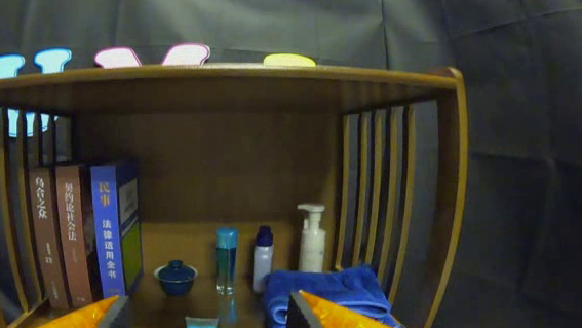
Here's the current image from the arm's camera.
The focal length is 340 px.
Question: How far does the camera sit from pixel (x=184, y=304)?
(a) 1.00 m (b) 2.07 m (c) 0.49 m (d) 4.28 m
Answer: c

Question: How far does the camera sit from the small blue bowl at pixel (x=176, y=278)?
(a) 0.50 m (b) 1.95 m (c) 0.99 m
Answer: a

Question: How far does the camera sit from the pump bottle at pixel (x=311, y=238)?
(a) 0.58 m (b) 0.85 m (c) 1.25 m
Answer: a

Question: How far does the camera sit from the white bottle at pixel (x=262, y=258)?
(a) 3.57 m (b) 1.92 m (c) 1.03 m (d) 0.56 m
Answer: d

